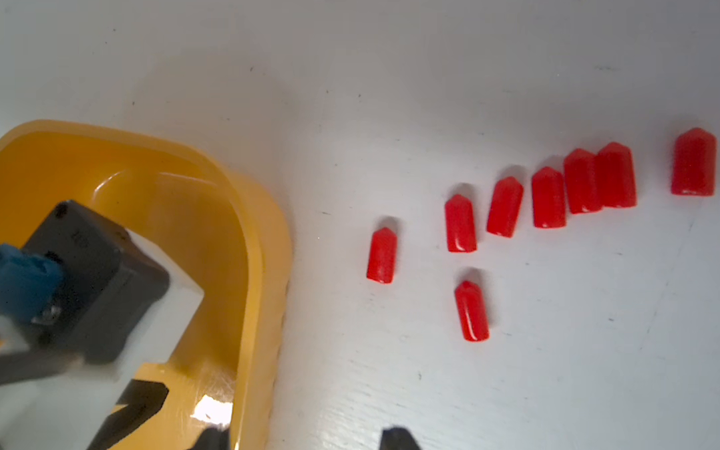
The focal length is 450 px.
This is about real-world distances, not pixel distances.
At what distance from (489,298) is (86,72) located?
25.2cm

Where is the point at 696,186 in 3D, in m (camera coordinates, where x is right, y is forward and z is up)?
(0.125, 0.191, 0.014)

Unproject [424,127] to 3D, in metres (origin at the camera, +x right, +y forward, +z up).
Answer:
(0.028, 0.212, 0.043)

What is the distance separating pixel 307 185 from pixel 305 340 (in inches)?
2.87

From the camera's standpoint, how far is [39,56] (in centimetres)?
25.3

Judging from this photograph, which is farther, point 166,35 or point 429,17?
point 166,35

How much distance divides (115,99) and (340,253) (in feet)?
0.517

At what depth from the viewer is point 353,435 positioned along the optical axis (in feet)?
0.744

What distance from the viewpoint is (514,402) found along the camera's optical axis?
213mm

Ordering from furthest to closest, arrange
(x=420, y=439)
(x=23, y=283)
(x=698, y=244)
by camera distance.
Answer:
(x=420, y=439) > (x=698, y=244) > (x=23, y=283)

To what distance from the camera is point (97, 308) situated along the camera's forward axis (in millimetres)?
114

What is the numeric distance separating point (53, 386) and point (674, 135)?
235mm

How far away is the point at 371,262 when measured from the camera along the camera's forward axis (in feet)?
0.707

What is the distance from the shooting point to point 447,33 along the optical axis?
20.8cm

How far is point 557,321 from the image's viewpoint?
0.208 meters

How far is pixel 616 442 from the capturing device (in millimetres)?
207

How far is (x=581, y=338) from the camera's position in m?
0.206

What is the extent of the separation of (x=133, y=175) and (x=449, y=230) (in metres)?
0.173

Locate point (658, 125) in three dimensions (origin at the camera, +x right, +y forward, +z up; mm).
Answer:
(115, 196, 38)

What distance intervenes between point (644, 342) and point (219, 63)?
0.226m

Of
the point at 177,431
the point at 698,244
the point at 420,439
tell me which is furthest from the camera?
the point at 177,431

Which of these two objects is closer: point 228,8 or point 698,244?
point 698,244

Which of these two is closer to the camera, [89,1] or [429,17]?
[429,17]
